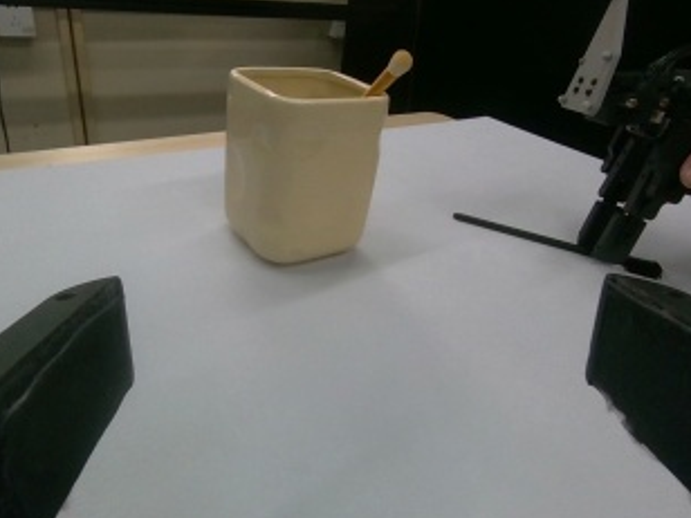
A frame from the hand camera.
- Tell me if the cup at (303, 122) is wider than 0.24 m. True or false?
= false
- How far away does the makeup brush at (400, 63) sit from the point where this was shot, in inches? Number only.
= 11.2
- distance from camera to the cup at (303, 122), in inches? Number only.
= 10.4
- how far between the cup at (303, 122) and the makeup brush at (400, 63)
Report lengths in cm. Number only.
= 7.1
